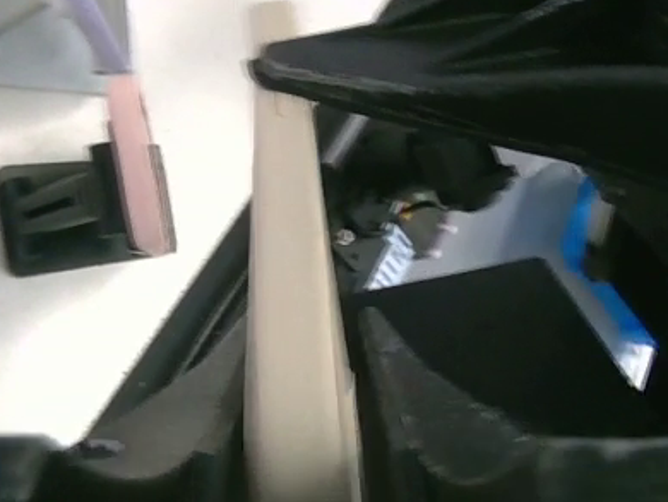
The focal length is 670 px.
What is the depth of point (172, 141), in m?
0.493
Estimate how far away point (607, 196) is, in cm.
17.9
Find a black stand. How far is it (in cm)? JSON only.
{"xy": [60, 209], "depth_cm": 37.0}
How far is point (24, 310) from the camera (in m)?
0.414
